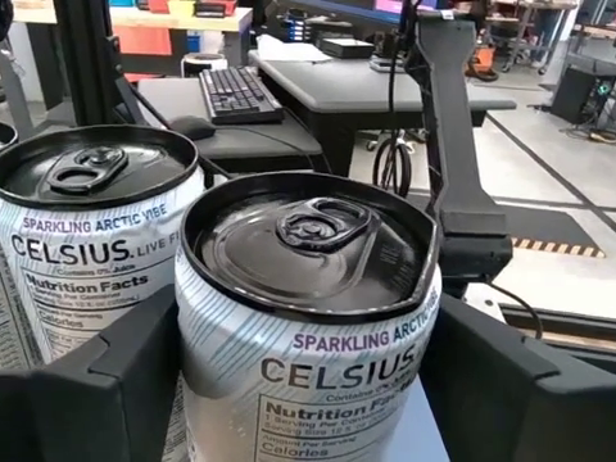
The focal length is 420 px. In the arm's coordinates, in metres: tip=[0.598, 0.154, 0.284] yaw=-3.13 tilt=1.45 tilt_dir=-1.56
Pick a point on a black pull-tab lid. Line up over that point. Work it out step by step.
Black pull-tab lid: at (309, 320)
Going straight down, the gripper lands at: (302, 303)
Error right in the picture ≈ -0.003 m
Error up in the picture ≈ -0.033 m
Picture right, in the arm's axes = (cos(yaw), sin(yaw)) = (cos(-3.13), sin(-3.13)) = (-1.000, -0.012)
Picture up, in the arm's axes = (-sin(yaw), cos(yaw)) = (0.012, -1.000)
Move = error right × picture right + error up × picture up = -0.003 × (-1.000, -0.012) + (-0.033) × (0.012, -1.000) = (0.003, 0.033) m
New position = tip + move = (0.598, 0.154) + (0.003, 0.033) = (0.601, 0.187) m
Distance to move = √(0.003² + 0.033²) = 0.033 m
Lined up to begin with (within 0.02 m)? 0.033 ≥ 0.02, so no
